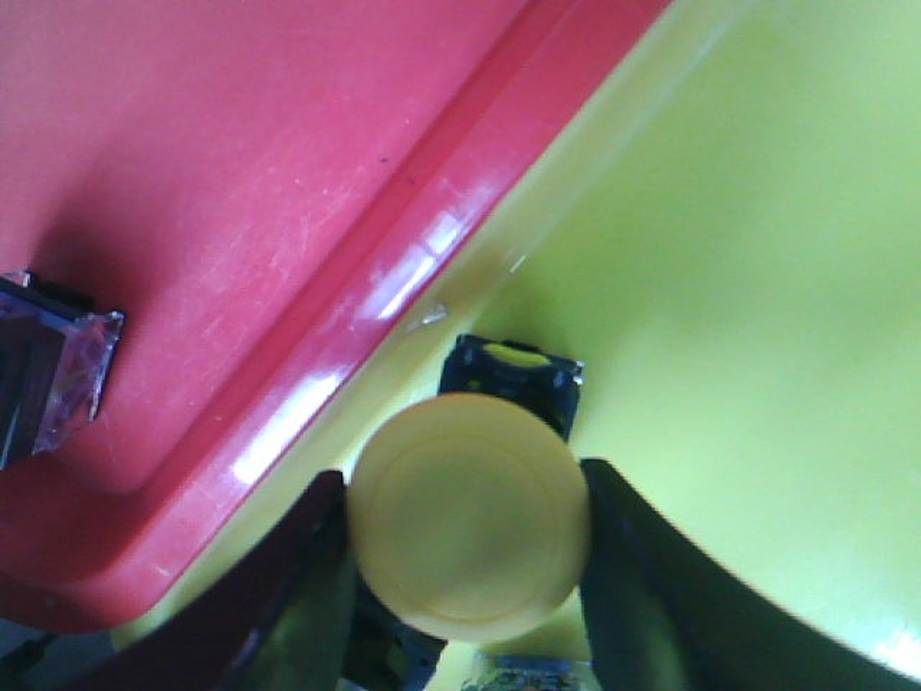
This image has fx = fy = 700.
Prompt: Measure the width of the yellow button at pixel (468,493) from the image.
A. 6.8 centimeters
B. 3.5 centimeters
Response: B

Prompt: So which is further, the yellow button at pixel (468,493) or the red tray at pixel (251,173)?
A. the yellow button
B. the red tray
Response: B

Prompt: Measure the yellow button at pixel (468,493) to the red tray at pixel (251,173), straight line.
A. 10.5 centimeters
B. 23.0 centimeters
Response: A

